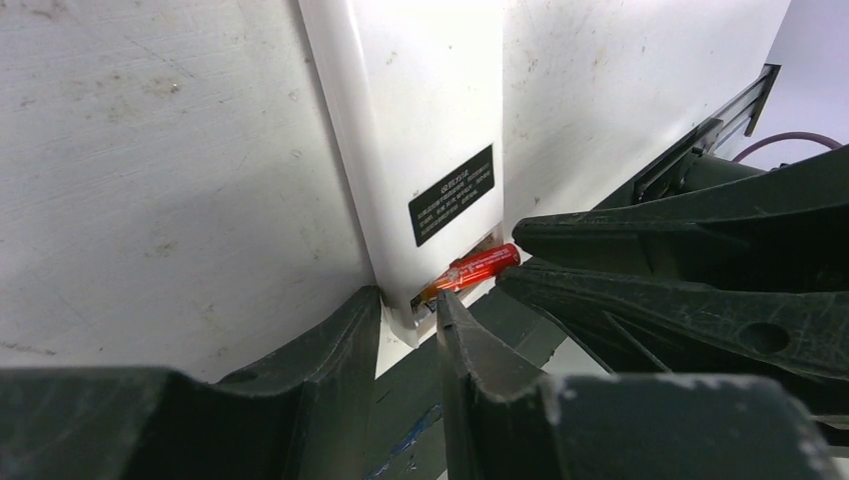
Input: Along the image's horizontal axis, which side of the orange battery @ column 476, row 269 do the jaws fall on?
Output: left
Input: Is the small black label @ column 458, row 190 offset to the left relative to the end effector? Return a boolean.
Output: false
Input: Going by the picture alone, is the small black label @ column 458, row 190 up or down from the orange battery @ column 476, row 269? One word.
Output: up
